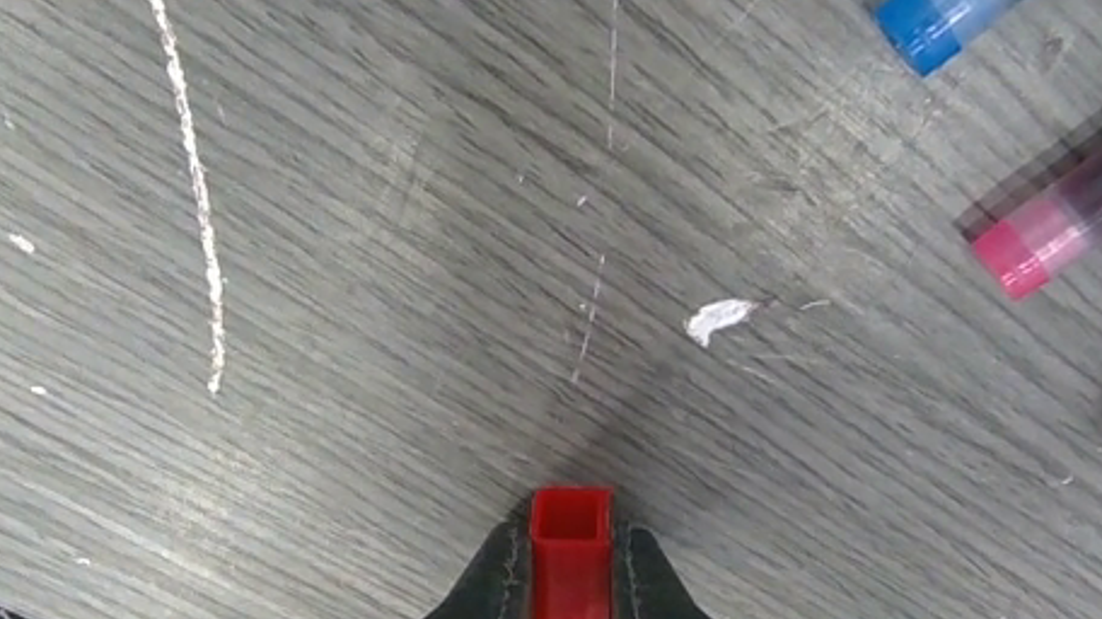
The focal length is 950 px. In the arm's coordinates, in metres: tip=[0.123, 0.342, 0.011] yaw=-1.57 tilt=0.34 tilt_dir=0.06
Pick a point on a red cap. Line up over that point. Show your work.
Red cap: pixel (571, 516)
Going straight down, the gripper lands at: (567, 538)
Error right in the image: about 0.000 m
Error up in the image: about 0.008 m
Image right, in the arm's axes = (cos(yaw), sin(yaw)) = (cos(-1.57), sin(-1.57)) = (0.001, -1.000)
Image up, in the arm's axes = (-sin(yaw), cos(yaw)) = (1.000, 0.001)
Move = error right * image right + error up * image up = 0.000 * (0.001, -1.000) + 0.008 * (1.000, 0.001) = (0.008, 0.000) m
Target = tip + move = (0.123, 0.342) + (0.008, 0.000) = (0.131, 0.342) m
Length of the move = sqrt(0.008^2 + 0.000^2) = 0.008 m
Lined up to begin with (within 0.02 m)? 0.008 < 0.02, so yes
